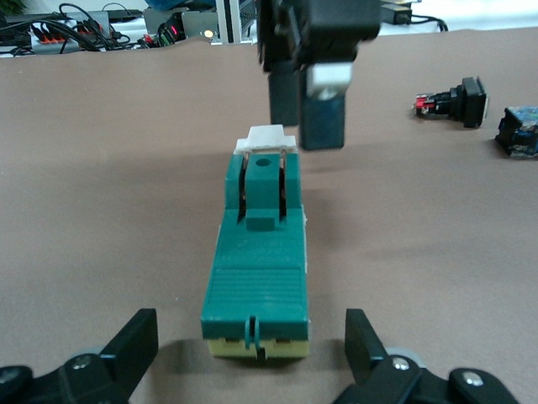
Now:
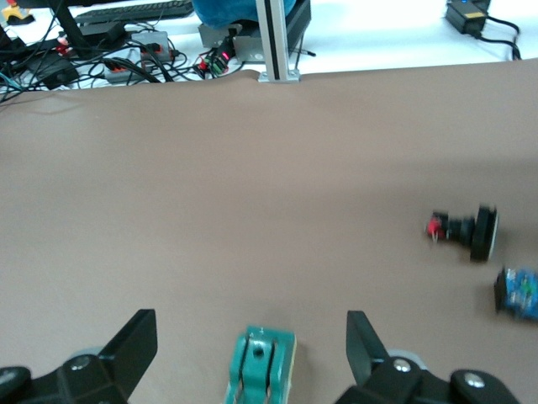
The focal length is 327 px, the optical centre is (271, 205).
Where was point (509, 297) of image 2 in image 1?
[523, 124]
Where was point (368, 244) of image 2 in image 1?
[357, 126]
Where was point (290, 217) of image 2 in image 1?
[265, 116]
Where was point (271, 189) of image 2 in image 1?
[240, 102]
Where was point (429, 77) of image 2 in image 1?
[377, 39]
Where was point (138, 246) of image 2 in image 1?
[75, 150]
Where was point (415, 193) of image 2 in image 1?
[392, 94]
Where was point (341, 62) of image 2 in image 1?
hidden
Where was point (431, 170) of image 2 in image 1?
[401, 82]
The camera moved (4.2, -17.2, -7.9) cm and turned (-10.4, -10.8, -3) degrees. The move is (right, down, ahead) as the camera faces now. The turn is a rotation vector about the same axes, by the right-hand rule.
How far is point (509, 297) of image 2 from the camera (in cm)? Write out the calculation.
Same point in image 1: (523, 124)
Lens distortion: small
Corrected for the turn = (523, 124) rotated by (10.4, 10.8, 3) degrees = (671, 52)
Disparity in y = 52 - 297 = -245 px
Pixels from centre = 52 - 205 = -153 px
Depth = (focal length * move down - pixels from centre * move ahead) / disparity = (327 * (-17.2) - (-153) * (-7.9)) / (-245) = (-5624.4 - 1208.7) / (-245) = -6833.1 / (-245) = 27.9 cm
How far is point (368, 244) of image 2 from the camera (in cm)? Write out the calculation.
Same point in image 1: (357, 126)
Lens distortion: small
Corrected for the turn = (357, 126) rotated by (10.4, 10.8, 3) degrees = (442, 58)
Disparity in y = 58 - 244 = -186 px
Pixels from centre = 58 - 205 = -147 px
Depth = (focal length * move down - pixels from centre * move ahead) / disparity = (327 * (-17.2) - (-147) * (-7.9)) / (-186) = (-5624.4 - 1161.3) / (-186) = -6785.7 / (-186) = 36.5 cm
